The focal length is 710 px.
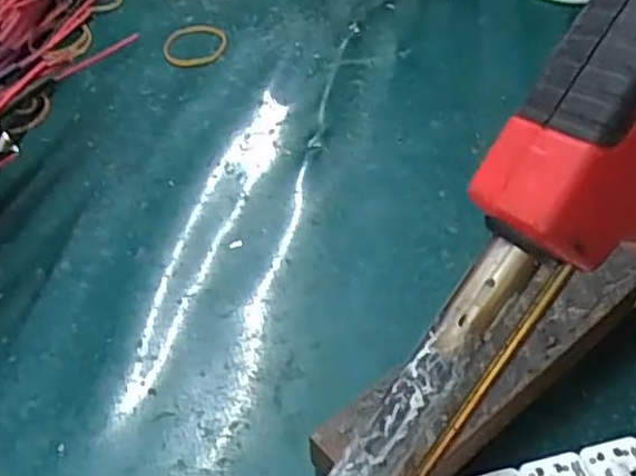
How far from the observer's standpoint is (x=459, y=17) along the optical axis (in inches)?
15.45

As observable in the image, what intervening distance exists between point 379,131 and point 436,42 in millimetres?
81

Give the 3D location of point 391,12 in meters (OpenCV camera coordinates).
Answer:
(0.040, -0.124, 0.396)

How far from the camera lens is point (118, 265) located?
0.929 feet

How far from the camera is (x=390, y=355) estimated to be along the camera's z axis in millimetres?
248

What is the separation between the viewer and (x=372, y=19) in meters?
0.392

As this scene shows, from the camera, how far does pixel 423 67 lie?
1.201 ft

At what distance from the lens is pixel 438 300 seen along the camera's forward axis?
26.5 centimetres

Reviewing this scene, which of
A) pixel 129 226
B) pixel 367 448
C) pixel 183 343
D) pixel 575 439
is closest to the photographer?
pixel 367 448

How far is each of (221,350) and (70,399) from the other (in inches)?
2.13

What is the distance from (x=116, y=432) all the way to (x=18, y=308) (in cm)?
7.2

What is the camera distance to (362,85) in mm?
354

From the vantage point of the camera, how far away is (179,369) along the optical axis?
248 mm

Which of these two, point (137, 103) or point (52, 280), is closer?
point (52, 280)

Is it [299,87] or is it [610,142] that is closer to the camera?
[610,142]

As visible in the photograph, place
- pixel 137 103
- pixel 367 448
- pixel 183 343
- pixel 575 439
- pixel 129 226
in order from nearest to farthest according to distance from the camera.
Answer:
pixel 367 448 → pixel 575 439 → pixel 183 343 → pixel 129 226 → pixel 137 103

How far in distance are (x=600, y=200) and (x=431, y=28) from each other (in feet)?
0.858

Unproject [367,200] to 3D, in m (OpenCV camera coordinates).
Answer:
(0.021, -0.016, 0.301)

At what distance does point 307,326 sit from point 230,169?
0.307 ft

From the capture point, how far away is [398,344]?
0.251 metres

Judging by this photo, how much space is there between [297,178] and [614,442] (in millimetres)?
161

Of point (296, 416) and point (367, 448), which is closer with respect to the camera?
point (367, 448)

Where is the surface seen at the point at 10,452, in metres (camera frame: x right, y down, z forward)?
(-0.102, 0.071, 0.229)
